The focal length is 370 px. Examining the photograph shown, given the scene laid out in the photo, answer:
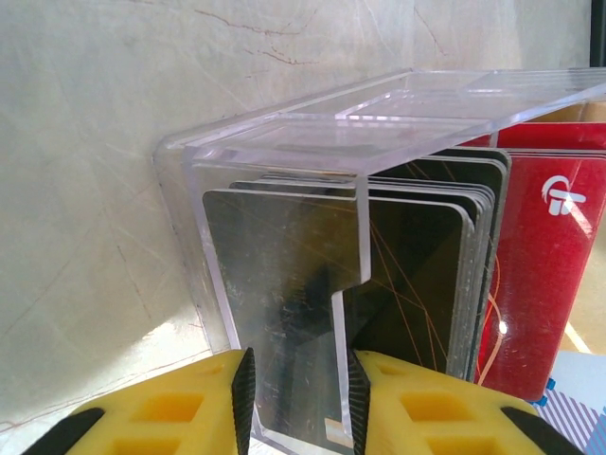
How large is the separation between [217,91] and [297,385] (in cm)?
7.8

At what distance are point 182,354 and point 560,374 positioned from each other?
623mm

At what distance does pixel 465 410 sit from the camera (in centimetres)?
6.2

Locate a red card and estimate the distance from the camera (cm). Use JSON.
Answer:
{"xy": [549, 275], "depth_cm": 10.1}

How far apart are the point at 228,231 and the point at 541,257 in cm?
8.3

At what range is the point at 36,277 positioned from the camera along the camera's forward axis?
75 millimetres

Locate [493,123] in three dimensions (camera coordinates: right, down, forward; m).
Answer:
(0.039, -0.021, 0.074)

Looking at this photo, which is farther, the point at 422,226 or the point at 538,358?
the point at 538,358

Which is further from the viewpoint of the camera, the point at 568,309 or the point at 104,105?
the point at 568,309

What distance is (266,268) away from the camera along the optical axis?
81mm

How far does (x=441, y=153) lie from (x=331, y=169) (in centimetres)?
2.7

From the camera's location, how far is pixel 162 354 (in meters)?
0.101

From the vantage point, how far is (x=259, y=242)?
0.257ft

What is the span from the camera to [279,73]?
9.7 cm

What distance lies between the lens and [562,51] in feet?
0.712

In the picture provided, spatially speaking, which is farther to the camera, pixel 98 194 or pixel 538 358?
pixel 538 358

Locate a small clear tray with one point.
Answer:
[379,114]

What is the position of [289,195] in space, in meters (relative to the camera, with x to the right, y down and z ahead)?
(-0.002, -0.006, 0.069)

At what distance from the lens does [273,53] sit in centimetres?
9.4
